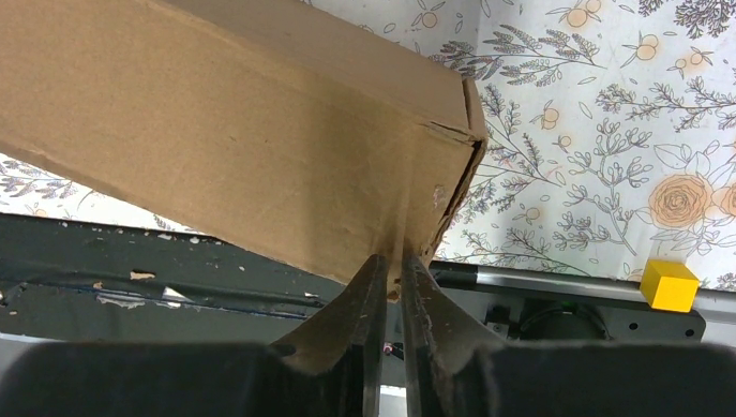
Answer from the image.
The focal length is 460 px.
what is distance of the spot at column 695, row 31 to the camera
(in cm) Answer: Looks like 26.2 cm.
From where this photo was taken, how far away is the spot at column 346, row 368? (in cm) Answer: Depth: 7.6 cm.
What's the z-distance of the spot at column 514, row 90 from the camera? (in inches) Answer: 11.5 in.
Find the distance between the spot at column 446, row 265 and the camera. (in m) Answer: Depth: 0.349 m.
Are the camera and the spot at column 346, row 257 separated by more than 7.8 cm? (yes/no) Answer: yes
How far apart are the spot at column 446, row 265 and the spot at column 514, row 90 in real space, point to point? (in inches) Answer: Around 5.4 in, point to point.
